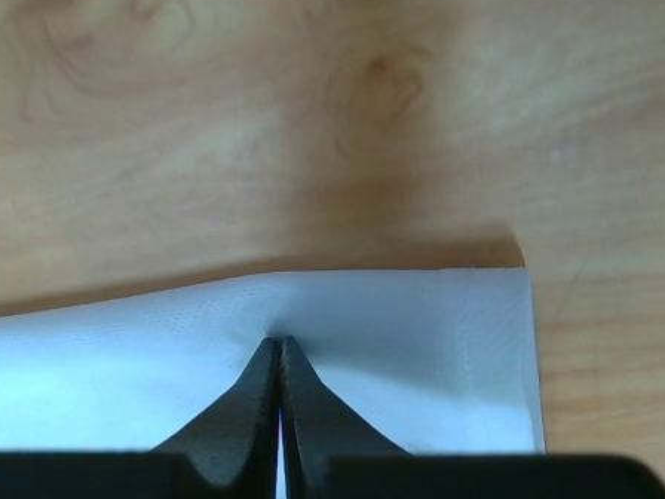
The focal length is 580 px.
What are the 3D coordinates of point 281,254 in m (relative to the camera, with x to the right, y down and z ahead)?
(-0.012, 0.001, 0.136)

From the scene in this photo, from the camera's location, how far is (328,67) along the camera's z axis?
4.47 inches

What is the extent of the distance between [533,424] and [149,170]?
0.369ft

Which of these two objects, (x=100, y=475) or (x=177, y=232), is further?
(x=177, y=232)

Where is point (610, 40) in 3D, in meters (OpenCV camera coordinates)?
(0.049, -0.037, 0.107)

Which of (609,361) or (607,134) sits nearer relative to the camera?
(607,134)

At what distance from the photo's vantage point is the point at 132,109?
121mm

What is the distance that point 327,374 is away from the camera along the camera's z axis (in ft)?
0.484

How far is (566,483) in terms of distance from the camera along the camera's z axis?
33 millimetres

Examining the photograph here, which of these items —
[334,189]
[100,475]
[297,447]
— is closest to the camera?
[100,475]

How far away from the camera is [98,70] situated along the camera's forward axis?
4.63 inches

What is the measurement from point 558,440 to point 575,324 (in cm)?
3.8

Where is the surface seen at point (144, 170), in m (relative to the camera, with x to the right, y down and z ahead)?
(-0.043, -0.018, 0.128)

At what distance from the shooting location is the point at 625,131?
0.377 ft

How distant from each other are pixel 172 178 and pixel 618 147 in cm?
9.2

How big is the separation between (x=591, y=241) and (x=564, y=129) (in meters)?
0.026

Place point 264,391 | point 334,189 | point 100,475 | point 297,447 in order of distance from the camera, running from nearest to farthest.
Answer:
point 100,475 → point 297,447 → point 264,391 → point 334,189

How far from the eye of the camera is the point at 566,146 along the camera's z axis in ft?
0.385

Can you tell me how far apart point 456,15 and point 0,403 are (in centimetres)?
16.4

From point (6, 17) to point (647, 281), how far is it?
0.147m

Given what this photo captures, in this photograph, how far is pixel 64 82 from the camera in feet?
0.392

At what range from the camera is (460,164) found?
0.397 ft

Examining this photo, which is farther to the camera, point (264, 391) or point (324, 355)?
point (324, 355)
